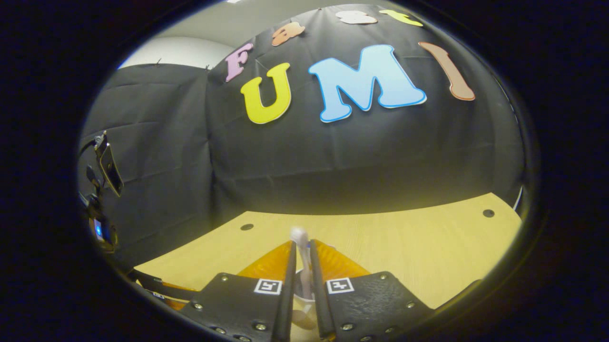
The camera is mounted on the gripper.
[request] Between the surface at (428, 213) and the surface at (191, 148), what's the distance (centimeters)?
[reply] 127.9cm.
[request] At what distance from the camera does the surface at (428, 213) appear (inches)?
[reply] 14.0in.
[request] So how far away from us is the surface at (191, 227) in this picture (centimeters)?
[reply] 68.5cm.
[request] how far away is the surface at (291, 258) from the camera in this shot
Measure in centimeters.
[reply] 9.8cm.
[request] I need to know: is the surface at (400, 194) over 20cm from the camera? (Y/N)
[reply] Y.
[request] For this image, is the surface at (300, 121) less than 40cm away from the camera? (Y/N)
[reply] N.
